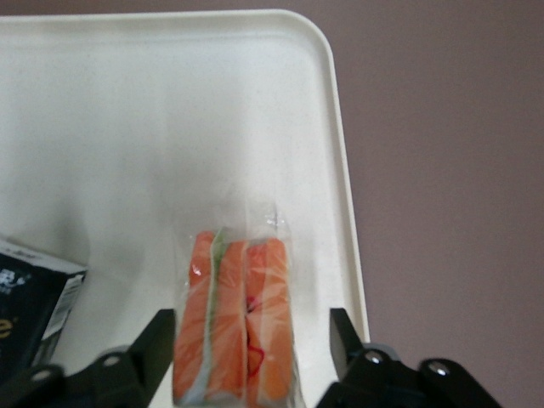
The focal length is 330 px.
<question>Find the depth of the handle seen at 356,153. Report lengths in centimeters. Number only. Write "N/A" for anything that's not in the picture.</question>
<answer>N/A</answer>
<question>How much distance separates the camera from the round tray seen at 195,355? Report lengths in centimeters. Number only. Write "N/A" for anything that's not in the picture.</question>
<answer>N/A</answer>
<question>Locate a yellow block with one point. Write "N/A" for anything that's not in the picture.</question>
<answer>N/A</answer>
